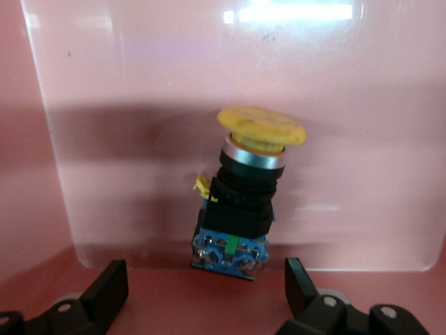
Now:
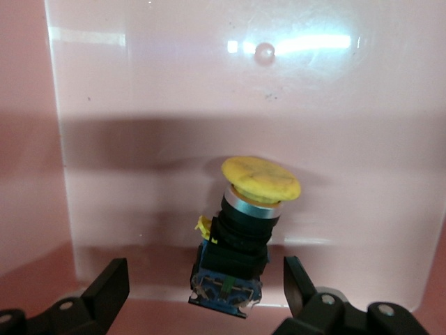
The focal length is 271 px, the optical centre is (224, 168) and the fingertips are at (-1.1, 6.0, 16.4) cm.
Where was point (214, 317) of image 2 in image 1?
[220, 282]
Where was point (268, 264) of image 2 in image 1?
[274, 222]
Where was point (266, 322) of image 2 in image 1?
[275, 285]
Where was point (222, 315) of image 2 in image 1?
[228, 279]
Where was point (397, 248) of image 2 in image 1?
[411, 204]
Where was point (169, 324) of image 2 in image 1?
[172, 290]
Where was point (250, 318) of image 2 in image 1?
[258, 281]
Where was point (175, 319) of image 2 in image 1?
[179, 286]
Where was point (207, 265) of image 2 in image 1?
[208, 226]
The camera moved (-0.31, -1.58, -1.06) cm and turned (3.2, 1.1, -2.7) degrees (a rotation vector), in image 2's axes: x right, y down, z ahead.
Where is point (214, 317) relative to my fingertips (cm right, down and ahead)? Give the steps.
Match in image 1: (220, 282)
Lens distortion: small, but there's too little parallax to triangulate reliably
Depth: about 16.4 cm
Right of the camera = (x - centre x) * depth / focal length = (214 - 224) * 16.4 / 271 = -0.6 cm
Down from the camera = (y - centre y) * depth / focal length = (317 - 168) * 16.4 / 271 = 9.0 cm
Offset = (right, down, depth) - fingertips = (-0.6, 9.0, 16.4) - (-1.1, 6.0, 16.4) = (0.5, 3.0, 0.0) cm
Between the fingers? no
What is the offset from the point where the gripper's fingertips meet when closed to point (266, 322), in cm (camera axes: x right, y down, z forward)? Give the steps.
Match in image 1: (275, 285)
Lens distortion: small
With the camera's turn undone = (275, 285) rotated by (-3.2, -1.1, 2.7) degrees = (265, 305)
Disparity in y = 305 - 322 = -17 px
Pixels from centre = 305 - 168 = 137 px
Depth = (focal length * move down - pixels from centre * move ahead) / disparity = (271 * (-1.58) - 137 * (-1.06)) / (-17) = (-428.18 - (-145.22)) / (-17) = -282.96 / (-17) = 16.6 cm
Right of the camera = (x - centre x) * depth / focal length = (266 - 224) * 16.6 / 271 = 2.6 cm
Down from the camera = (y - centre y) * depth / focal length = (322 - 168) * 16.6 / 271 = 9.4 cm
Offset = (right, down, depth) - fingertips = (2.6, 9.4, 16.6) - (-1.1, 6.0, 16.4) = (3.7, 3.4, 0.2) cm
Between the fingers? no
